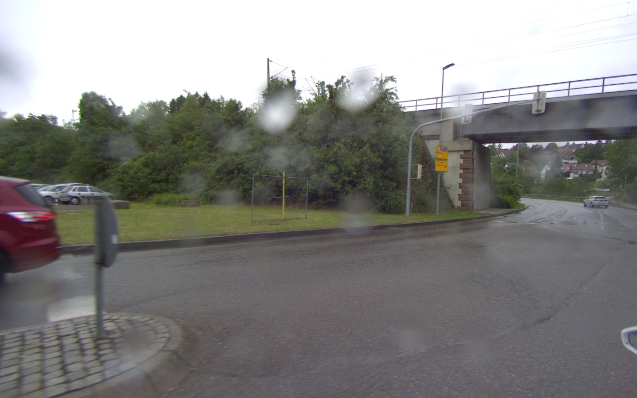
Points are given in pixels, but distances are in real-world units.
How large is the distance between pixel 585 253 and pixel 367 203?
13.4 m

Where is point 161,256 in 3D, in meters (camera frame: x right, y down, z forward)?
(-4.14, 1.37, 8.48)

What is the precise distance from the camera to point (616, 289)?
5.73 meters

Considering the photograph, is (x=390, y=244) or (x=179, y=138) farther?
(x=179, y=138)

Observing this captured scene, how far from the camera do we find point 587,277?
6549 millimetres

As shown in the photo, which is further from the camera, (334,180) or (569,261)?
(334,180)

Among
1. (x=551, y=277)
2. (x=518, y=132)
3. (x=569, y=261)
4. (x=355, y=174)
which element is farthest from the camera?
(x=518, y=132)

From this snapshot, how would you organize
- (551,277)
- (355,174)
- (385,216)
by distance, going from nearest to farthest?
(551,277)
(385,216)
(355,174)

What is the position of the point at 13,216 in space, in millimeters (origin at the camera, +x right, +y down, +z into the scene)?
(-4347, 202, 4619)

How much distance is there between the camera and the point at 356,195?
20884 mm

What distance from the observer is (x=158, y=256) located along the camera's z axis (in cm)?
845

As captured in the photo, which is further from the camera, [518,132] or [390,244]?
[518,132]

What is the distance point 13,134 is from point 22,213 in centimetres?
6875

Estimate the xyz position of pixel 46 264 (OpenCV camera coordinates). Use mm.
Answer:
(-4085, 900, 4866)

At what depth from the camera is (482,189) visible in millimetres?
33473

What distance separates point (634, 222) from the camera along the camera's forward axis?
20.9m

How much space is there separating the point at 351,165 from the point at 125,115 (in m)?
26.2

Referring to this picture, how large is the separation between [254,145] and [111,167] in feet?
46.3

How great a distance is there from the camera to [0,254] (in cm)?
450

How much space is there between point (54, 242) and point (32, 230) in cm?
37

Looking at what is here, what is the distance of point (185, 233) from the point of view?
31.4ft

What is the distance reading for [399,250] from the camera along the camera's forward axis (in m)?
9.10

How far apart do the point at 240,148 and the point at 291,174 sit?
5.33 meters
